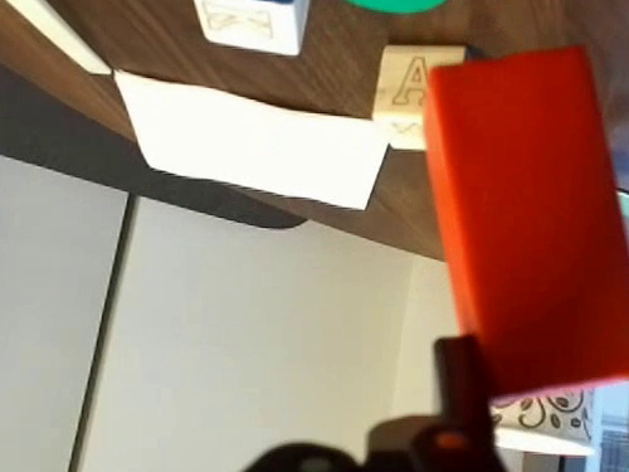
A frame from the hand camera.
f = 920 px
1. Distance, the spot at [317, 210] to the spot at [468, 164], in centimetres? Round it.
~39 centimetres
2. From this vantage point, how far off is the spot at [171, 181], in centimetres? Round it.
~159 centimetres
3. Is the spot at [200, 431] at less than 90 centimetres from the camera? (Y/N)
N
